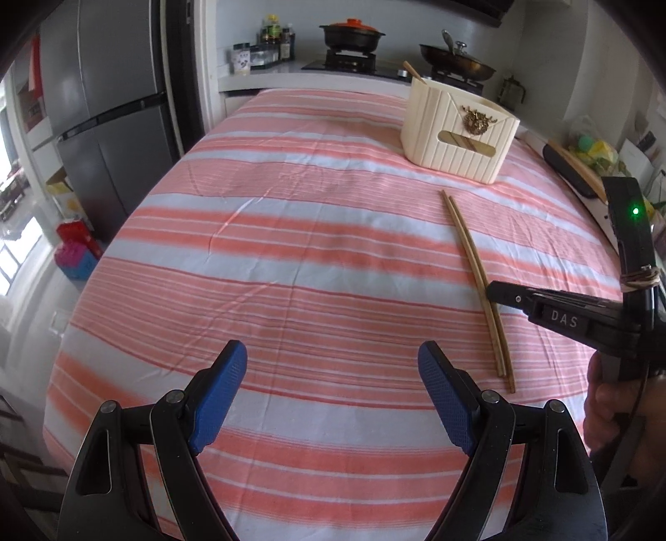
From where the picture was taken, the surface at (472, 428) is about 6.0cm away.
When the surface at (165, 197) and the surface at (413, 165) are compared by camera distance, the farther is the surface at (413, 165).
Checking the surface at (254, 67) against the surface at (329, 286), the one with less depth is the surface at (329, 286).
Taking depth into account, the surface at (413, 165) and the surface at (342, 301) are 26.6cm apart.
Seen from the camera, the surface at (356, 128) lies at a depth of 40.6cm.
